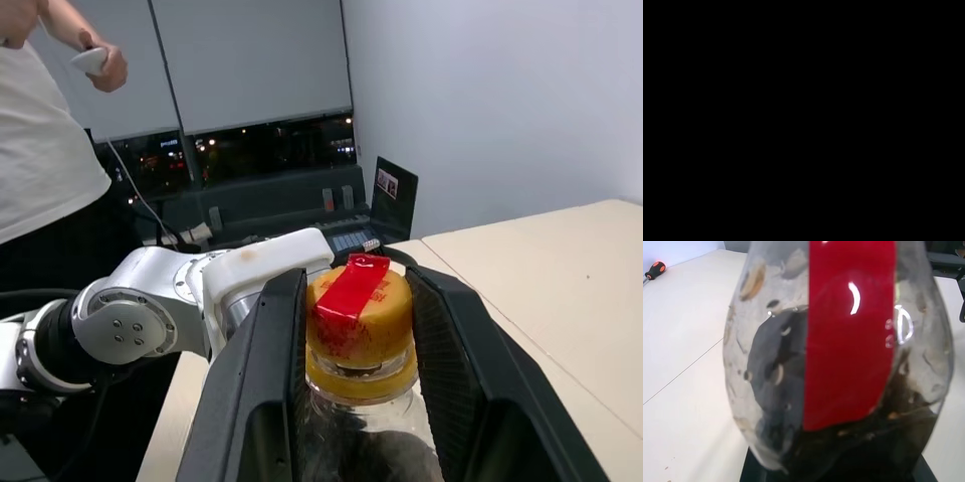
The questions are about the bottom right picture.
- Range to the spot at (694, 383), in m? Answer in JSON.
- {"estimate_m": 0.256}
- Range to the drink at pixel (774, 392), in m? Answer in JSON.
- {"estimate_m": 0.114}
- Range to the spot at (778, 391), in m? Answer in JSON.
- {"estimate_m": 0.113}
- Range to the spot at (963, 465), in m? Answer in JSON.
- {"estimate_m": 0.173}
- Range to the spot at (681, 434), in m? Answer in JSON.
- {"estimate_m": 0.204}
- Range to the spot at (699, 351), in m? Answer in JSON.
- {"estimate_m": 0.302}
